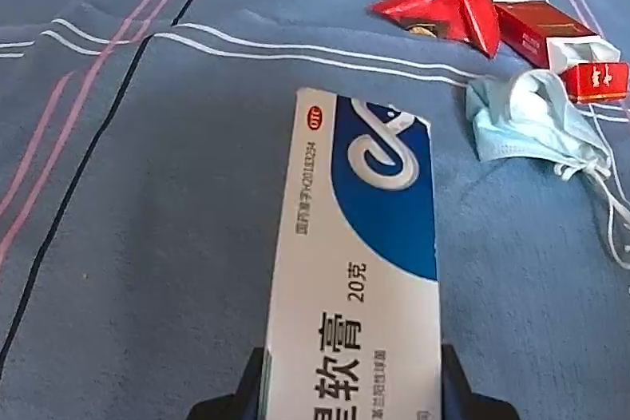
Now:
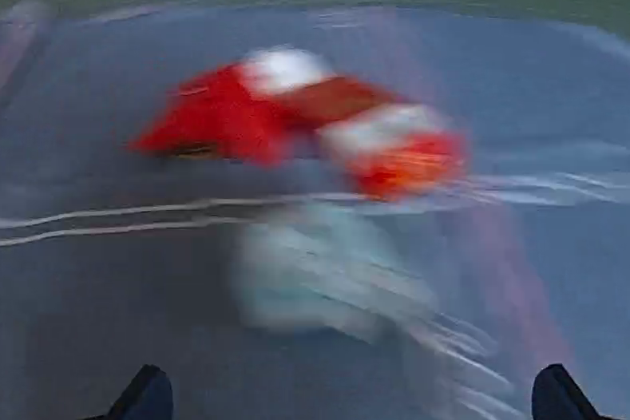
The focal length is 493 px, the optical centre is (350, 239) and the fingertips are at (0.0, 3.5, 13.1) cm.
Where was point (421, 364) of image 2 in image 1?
[599, 218]
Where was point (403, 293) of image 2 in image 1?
[595, 160]
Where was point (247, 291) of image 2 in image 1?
[479, 131]
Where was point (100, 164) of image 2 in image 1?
[331, 17]
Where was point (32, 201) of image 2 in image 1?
[265, 30]
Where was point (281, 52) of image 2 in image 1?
out of view
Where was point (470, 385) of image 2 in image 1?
out of view
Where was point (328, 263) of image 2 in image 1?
[552, 120]
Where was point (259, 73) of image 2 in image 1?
out of view
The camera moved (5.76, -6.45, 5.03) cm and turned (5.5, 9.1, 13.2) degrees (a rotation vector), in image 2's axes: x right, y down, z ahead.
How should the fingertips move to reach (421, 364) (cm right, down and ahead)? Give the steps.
Match in image 1: (599, 218)
Lens distortion: too large to triangulate
Estimated depth ≈ 20.1 cm
Right of the camera ≈ 3.0 cm
Down from the camera ≈ 5.3 cm
Offset = (right, down, depth) - fingertips = (3.0, 5.3, 20.1) - (0.0, 3.5, 13.1) = (3.0, 1.8, 7.0) cm
Is that point where the fingertips would close? no
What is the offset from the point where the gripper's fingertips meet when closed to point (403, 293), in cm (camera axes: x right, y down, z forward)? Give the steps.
Match in image 1: (595, 160)
Lens distortion: too large to triangulate
Estimated depth ≈ 20.5 cm
Right of the camera = (x - centre x) · depth / focal length = (403 - 350) · 20.5 / 493 = 2.2 cm
Down from the camera = (y - centre y) · depth / focal length = (293 - 239) · 20.5 / 493 = 2.2 cm
Offset = (right, down, depth) - fingertips = (2.2, 2.2, 20.5) - (0.0, 3.5, 13.1) = (2.2, -1.3, 7.4) cm
Is that point where the fingertips would close? no
